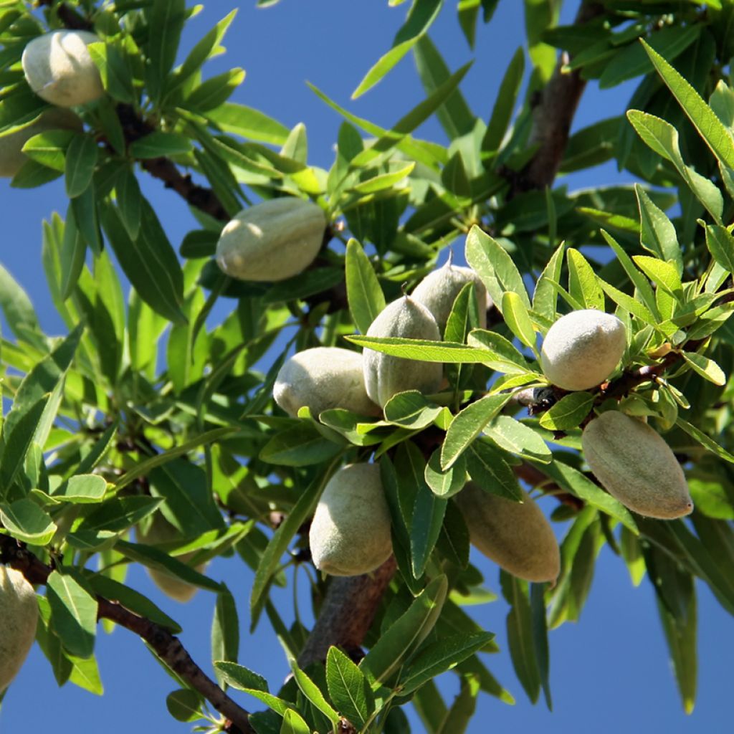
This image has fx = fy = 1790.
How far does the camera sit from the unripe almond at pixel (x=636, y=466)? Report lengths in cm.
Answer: Maybe 51.0 cm.
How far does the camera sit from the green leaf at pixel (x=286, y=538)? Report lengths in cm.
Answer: Maybe 59.1 cm.
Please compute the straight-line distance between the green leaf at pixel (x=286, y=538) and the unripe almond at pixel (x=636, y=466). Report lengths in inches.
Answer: Roughly 5.3 in in a straight line.
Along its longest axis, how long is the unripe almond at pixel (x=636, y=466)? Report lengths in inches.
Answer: I'd say 1.5 in.
